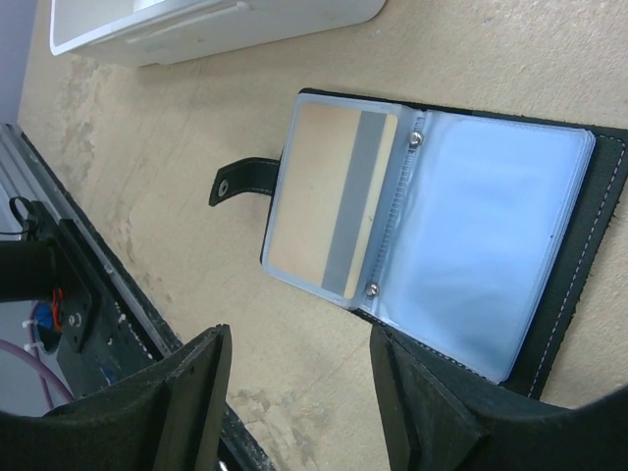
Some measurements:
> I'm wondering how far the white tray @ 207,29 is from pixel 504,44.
Taking depth into account, pixel 504,44 and the white tray @ 207,29 are 149 mm apart.
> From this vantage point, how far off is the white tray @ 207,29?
The white tray @ 207,29 lies at roughly 228 mm from the camera.
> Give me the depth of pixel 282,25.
The estimated depth of pixel 282,25 from the camera is 218 mm.
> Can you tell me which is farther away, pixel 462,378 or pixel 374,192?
Of pixel 462,378 and pixel 374,192, the one with the larger depth is pixel 374,192.
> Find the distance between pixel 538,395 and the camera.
Pixel 538,395 appears at a camera distance of 159 mm.
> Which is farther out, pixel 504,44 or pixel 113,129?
Ranking pixel 504,44 and pixel 113,129 by depth, the farther comes out as pixel 113,129.
